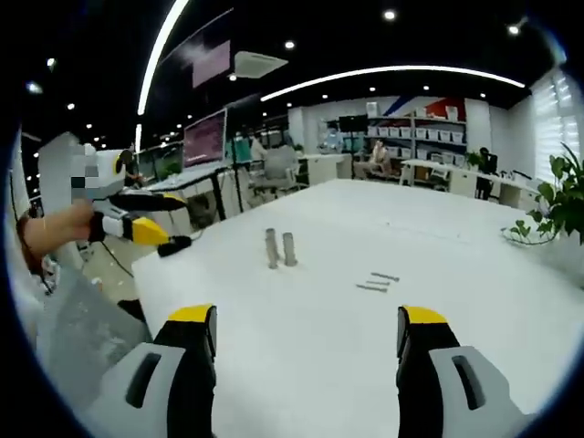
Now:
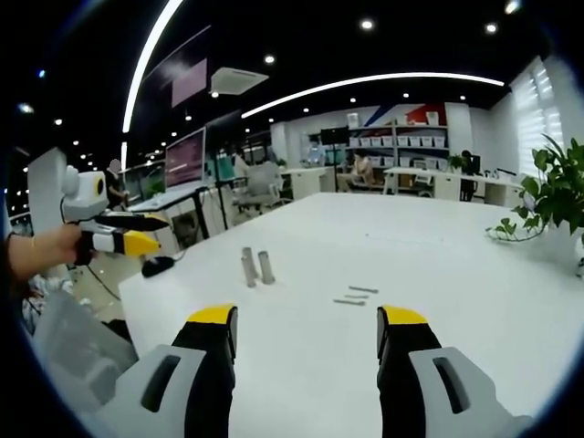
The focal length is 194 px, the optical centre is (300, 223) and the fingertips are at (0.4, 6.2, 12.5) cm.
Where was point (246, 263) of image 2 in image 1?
[269, 244]
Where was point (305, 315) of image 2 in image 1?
[327, 298]
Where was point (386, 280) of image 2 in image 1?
[406, 269]
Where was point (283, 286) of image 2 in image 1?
[304, 269]
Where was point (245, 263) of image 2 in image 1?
[268, 244]
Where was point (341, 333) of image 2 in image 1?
[364, 318]
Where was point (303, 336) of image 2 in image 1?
[326, 319]
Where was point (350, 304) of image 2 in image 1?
[372, 290]
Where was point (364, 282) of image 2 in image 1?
[385, 269]
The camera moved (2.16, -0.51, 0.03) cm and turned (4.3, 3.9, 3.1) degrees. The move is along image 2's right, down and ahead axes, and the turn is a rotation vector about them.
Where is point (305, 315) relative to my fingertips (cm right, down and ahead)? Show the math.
In image 1: (327, 298)
Lens distortion: too large to triangulate
Estimated depth: about 27.4 cm
Right of the camera: about 0.7 cm
Down from the camera: about 14.1 cm
From the fingertips = (right, down, depth) - fingertips = (0.7, 14.1, 27.4) - (0.4, 6.2, 12.5) = (0.3, 7.9, 14.9) cm
If I closed now, would that point be between the fingertips? no
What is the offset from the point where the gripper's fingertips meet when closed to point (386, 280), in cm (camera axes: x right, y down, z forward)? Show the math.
In image 1: (406, 269)
Lens distortion: too large to triangulate
Estimated depth: about 32.7 cm
Right of the camera: about 16.0 cm
Down from the camera: about 10.7 cm
From the fingertips = (right, down, depth) - fingertips = (16.0, 10.7, 32.7) - (0.4, 6.2, 12.5) = (15.6, 4.5, 20.2) cm
If I closed now, would that point be between the fingertips? no
